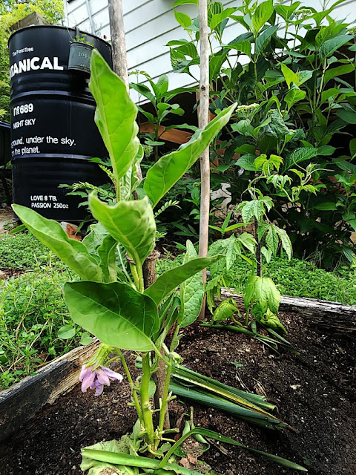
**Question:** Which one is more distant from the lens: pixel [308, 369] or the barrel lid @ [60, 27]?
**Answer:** barrel lid @ [60, 27]

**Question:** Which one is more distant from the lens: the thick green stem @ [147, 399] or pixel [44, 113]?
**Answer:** pixel [44, 113]

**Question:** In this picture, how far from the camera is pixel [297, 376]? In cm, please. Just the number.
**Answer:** 91.8

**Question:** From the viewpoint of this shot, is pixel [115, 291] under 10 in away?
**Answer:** No

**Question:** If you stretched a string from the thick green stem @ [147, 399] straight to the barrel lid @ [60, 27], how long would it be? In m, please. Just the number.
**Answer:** 2.364

